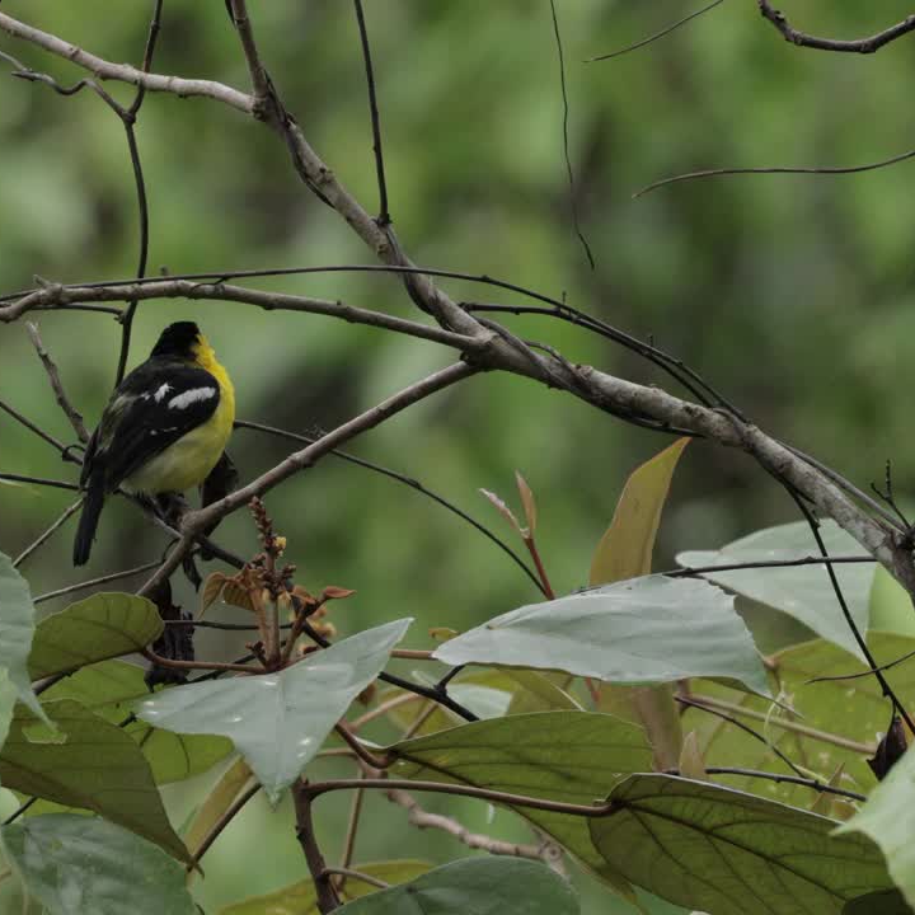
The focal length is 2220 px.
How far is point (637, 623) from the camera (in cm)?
105.9
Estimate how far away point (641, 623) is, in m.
1.06
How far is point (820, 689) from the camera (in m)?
1.26
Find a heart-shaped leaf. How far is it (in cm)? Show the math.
Pixel: (622, 634)
Edges: (436, 650), (749, 634)
Size in pixels = sqrt((749 - 436)^2 + (650 - 634)^2) = 313 px
Real size ≈ 14.9 cm
Distance = focal length * real size / size in pixels = 2220 * 14.9 / 313 = 105.7 cm
